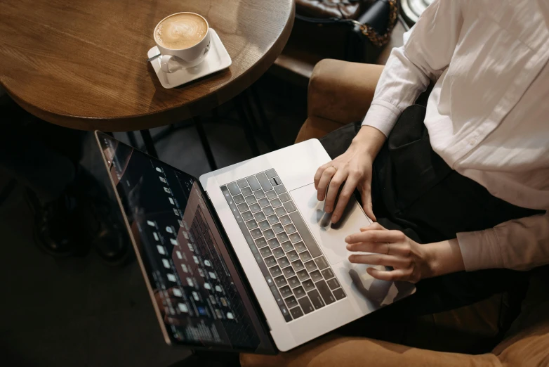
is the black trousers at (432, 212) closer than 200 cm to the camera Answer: Yes
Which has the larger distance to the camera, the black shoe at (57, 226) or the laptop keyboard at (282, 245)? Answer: The black shoe
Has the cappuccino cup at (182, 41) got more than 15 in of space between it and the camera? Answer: Yes
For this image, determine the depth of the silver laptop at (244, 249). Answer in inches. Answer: ~34.9 in
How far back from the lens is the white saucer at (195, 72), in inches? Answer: ~36.5 in
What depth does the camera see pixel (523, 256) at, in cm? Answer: ~82.0 cm
